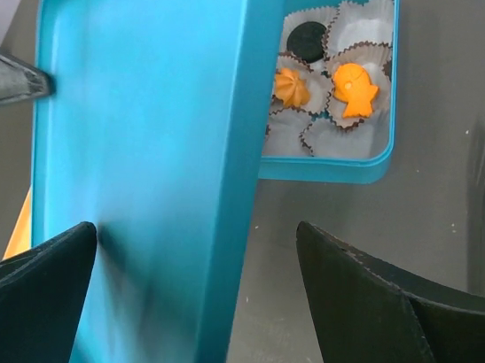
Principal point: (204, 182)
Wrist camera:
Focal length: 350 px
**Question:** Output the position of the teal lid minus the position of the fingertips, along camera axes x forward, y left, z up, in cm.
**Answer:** (-3.5, 1.2, 6.2)

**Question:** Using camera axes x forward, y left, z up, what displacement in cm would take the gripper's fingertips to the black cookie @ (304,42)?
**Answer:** (22.3, -11.1, 17.1)

